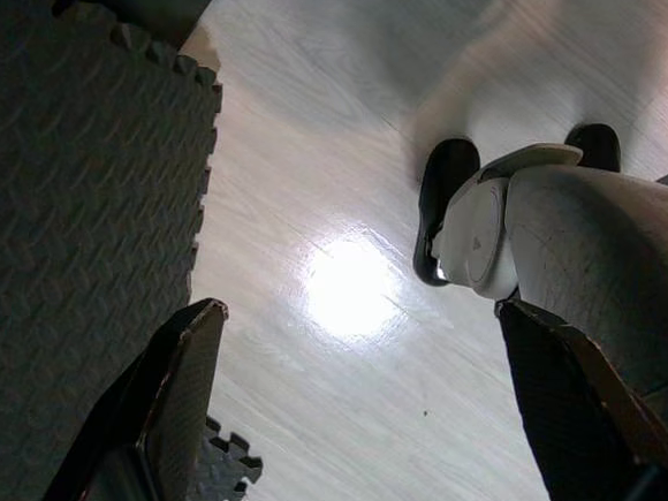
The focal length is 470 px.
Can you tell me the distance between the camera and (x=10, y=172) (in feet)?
0.96

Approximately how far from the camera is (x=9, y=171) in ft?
0.96

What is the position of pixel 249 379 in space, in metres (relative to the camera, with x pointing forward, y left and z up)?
(0.701, 0.126, -0.191)

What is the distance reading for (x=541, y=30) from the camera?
550 mm

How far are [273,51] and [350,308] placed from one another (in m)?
0.35

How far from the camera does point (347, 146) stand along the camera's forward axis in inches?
23.68

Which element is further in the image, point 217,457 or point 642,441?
point 217,457

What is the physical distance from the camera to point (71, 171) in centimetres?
35.0

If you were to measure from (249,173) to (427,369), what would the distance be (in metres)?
0.38

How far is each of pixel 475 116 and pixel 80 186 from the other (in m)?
0.45

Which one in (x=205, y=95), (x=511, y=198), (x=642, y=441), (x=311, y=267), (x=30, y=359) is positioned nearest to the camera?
(x=642, y=441)

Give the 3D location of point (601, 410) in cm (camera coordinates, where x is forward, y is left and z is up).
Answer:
(7.2, -4.1, -2.4)

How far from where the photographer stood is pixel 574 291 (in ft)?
0.55

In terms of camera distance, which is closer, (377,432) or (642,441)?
(642,441)

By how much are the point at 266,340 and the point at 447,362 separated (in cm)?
26.3

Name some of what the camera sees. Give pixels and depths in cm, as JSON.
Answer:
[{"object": "grey foam mat", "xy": [60, 230], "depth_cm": 35.6}]

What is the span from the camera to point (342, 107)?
1.927ft

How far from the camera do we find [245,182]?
0.62 m
